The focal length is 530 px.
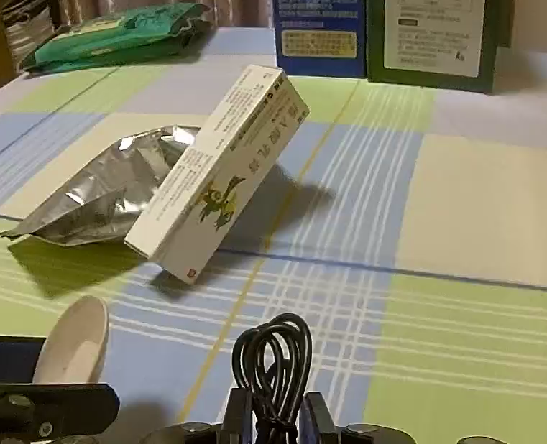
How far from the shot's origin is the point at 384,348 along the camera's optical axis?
24.7 cm

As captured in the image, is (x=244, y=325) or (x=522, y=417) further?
(x=244, y=325)

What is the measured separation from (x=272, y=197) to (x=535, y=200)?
18.1 centimetres

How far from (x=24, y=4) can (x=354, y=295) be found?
4.826 ft

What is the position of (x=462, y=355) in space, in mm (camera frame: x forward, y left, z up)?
(238, -90, -62)

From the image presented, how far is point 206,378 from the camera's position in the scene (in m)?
0.24

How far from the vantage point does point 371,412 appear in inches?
8.56

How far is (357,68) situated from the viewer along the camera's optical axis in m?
0.52

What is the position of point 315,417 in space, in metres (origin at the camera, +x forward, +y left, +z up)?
(0.110, -0.009, -0.042)

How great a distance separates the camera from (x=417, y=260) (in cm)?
29.8

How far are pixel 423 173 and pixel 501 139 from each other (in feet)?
0.31

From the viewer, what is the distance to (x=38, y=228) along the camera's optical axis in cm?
27.7

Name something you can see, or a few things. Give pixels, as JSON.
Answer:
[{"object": "coiled black cable", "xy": [276, 360]}]

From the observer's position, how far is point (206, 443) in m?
0.10

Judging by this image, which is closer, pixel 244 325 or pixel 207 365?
pixel 207 365

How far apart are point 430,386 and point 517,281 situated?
0.09m

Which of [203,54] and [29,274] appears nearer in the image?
[29,274]

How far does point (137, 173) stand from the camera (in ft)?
1.06
